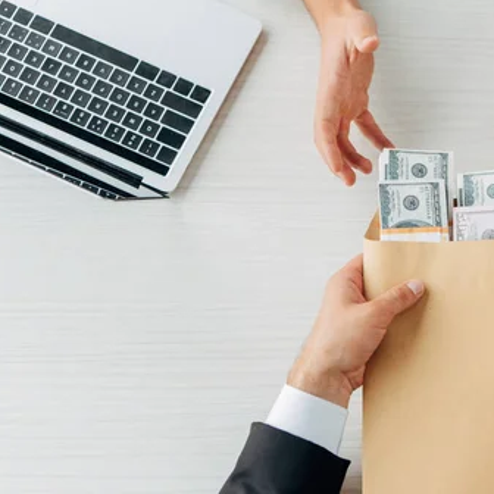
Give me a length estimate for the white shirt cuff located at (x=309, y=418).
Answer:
The estimate for the length of the white shirt cuff located at (x=309, y=418) is 7cm.
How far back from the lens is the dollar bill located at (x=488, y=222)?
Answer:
Seen from the camera, the dollar bill located at (x=488, y=222) lies at a depth of 96cm.
